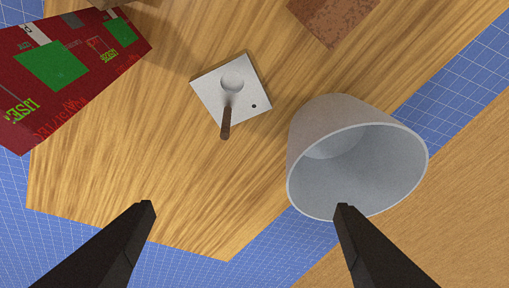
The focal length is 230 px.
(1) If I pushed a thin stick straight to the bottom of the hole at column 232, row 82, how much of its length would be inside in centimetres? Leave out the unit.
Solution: 0.7
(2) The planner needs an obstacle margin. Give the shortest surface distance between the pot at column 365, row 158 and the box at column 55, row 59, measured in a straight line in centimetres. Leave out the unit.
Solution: 14.2
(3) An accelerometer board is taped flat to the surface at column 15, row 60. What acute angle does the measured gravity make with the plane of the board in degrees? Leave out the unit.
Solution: 0
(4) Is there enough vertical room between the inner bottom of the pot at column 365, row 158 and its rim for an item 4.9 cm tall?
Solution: Yes
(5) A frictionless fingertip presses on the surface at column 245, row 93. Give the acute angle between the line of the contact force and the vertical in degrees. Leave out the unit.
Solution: 0
